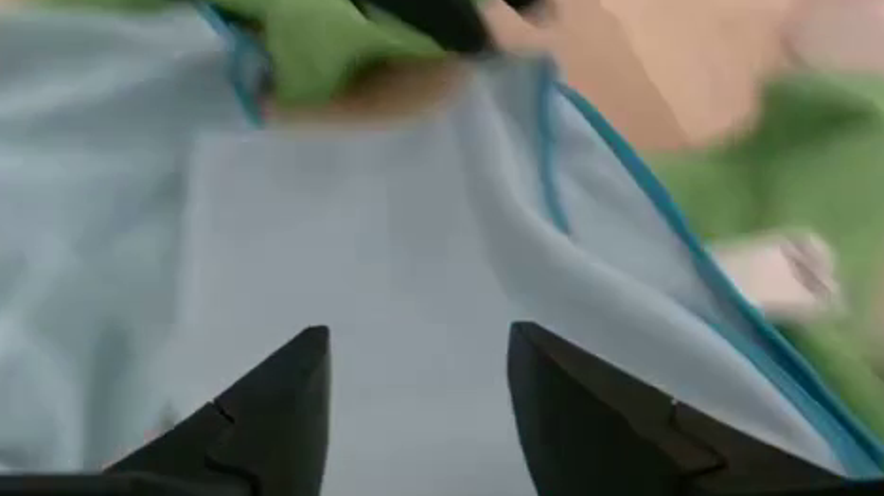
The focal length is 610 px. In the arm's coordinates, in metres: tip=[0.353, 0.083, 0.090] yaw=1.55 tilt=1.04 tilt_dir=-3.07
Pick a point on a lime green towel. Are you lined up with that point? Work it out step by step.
Lime green towel: at (820, 171)
Going straight down, the gripper lands at: (439, 486)
Offset right in the image: about 0.148 m
Offset up in the image: about 0.107 m
Image right, in the arm's axes = (cos(yaw), sin(yaw)) = (cos(1.55), sin(1.55)) = (0.021, 1.000)
Image up, in the arm's axes = (-sin(yaw), cos(yaw)) = (-1.000, 0.021)
Move = offset right * image right + offset up * image up = 0.148 * (0.021, 1.000) + 0.107 * (-1.000, 0.021) = (-0.104, 0.150) m
New position = tip + move = (0.353, 0.083) + (-0.104, 0.150) = (0.249, 0.233) m
Distance to move = sqrt((-0.104)^2 + 0.150^2) = 0.183 m
Lined up (within 0.02 m)? 0.183 >= 0.02, so no
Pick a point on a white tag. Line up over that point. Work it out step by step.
White tag: at (778, 265)
Going straight down, the gripper lands at: (439, 486)
Offset right in the image: about 0.104 m
Offset up in the image: about 0.053 m
Image right, in the arm's axes = (cos(yaw), sin(yaw)) = (cos(1.55), sin(1.55)) = (0.021, 1.000)
Image up, in the arm's axes = (-sin(yaw), cos(yaw)) = (-1.000, 0.021)
Move = offset right * image right + offset up * image up = 0.104 * (0.021, 1.000) + 0.053 * (-1.000, 0.021) = (-0.051, 0.105) m
New position = tip + move = (0.353, 0.083) + (-0.051, 0.105) = (0.302, 0.188) m
Distance to move = sqrt((-0.051)^2 + 0.105^2) = 0.117 m
Lined up before moving (within 0.02 m)? 0.117 >= 0.02, so no
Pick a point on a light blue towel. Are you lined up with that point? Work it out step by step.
Light blue towel: at (125, 233)
Going straight down, the gripper lands at: (439, 486)
Offset right in the image: about -0.116 m
Offset up in the image: about 0.101 m
Image right, in the arm's axes = (cos(yaw), sin(yaw)) = (cos(1.55), sin(1.55)) = (0.021, 1.000)
Image up, in the arm's axes = (-sin(yaw), cos(yaw)) = (-1.000, 0.021)
Move = offset right * image right + offset up * image up = -0.116 * (0.021, 1.000) + 0.101 * (-1.000, 0.021) = (-0.103, -0.114) m
New position = tip + move = (0.353, 0.083) + (-0.103, -0.114) = (0.250, -0.031) m
Distance to move = sqrt((-0.103)^2 + (-0.114)^2) = 0.154 m
Lined up (within 0.02 m)? 0.154 >= 0.02, so no
